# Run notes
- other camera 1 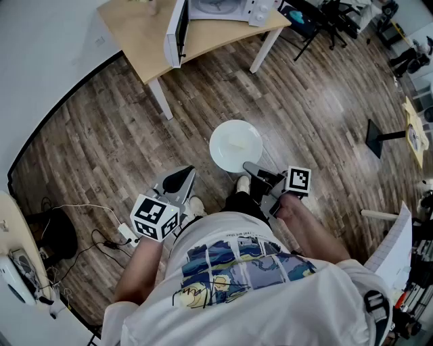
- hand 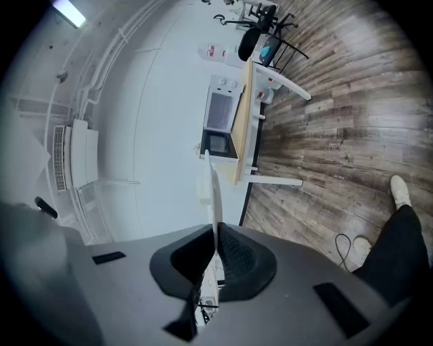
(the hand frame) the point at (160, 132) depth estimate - 4.8 feet
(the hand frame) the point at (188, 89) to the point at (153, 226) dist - 8.6 feet
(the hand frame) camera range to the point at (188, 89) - 4.6 feet
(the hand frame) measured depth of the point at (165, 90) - 4.3 feet
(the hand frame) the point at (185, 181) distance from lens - 5.5 feet
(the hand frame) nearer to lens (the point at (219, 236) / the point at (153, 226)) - The point at (219, 236)
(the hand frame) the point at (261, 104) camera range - 5.0 feet
